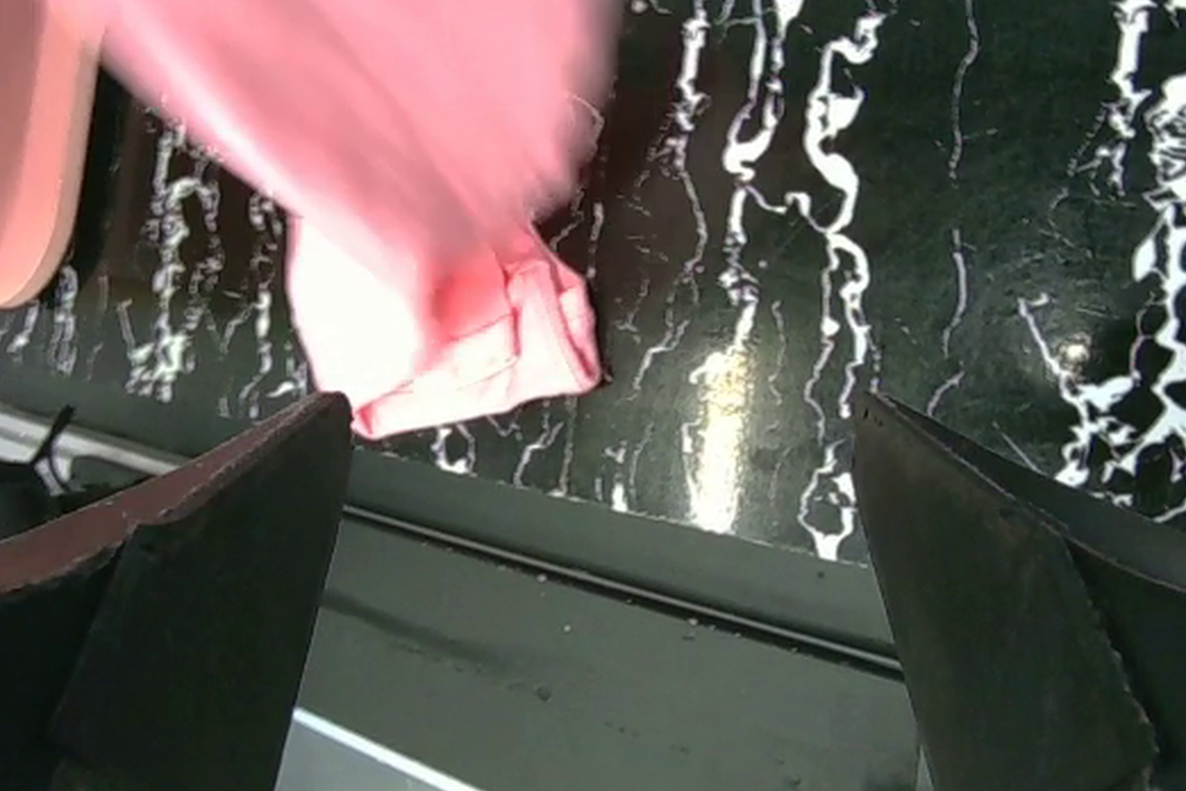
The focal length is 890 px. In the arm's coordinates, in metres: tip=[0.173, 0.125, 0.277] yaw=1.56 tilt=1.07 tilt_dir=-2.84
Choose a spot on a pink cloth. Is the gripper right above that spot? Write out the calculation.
Pink cloth: at (385, 51)
Where the gripper would land: (914, 403)
Offset right in the image: about -0.114 m
Offset up in the image: about 0.111 m
Image right, in the arm's axes = (cos(yaw), sin(yaw)) = (cos(1.56), sin(1.56)) = (0.011, 1.000)
Image up, in the arm's axes = (-sin(yaw), cos(yaw)) = (-1.000, 0.011)
Move = offset right * image right + offset up * image up = -0.114 * (0.011, 1.000) + 0.111 * (-1.000, 0.011) = (-0.112, -0.113) m
New position = tip + move = (0.173, 0.125) + (-0.112, -0.113) = (0.061, 0.012) m
Distance to move = sqrt((-0.112)^2 + (-0.113)^2) = 0.159 m
Lined up (within 0.02 m)? 0.159 >= 0.02, so no
